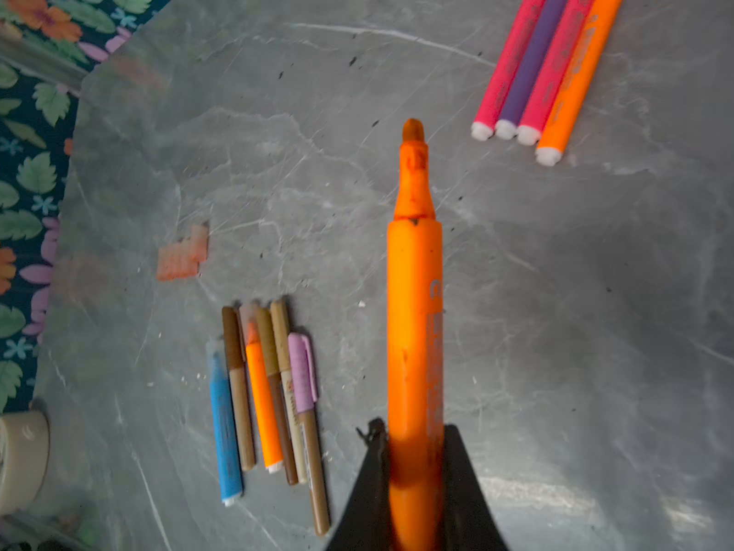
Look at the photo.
estimated depth of the counter at x=620, y=334: 15.0 cm
est. distance point x=553, y=37 to point x=427, y=359: 21.0 cm
which nearer point x=65, y=368 or point x=421, y=344: point x=421, y=344
proximity winner point x=414, y=48 vs point x=427, y=359: point x=427, y=359
point x=555, y=239 z-depth: 17.2 cm
point x=604, y=147 depth (from camera): 16.2 cm
